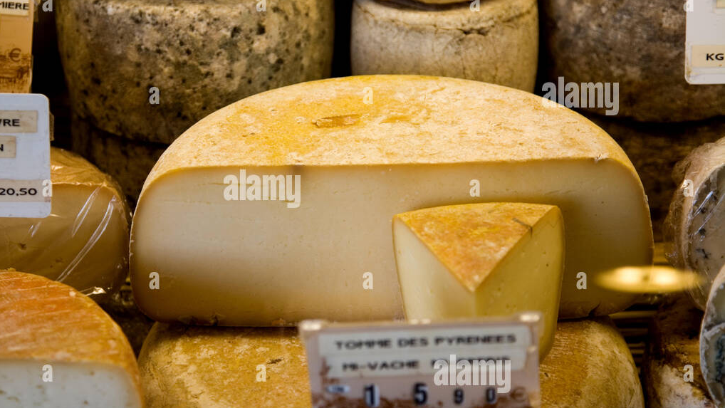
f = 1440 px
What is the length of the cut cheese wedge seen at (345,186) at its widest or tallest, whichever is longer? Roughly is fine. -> 260 millimeters
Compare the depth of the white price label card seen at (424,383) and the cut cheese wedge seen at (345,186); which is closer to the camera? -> The white price label card
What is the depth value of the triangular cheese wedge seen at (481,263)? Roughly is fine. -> 651 millimeters
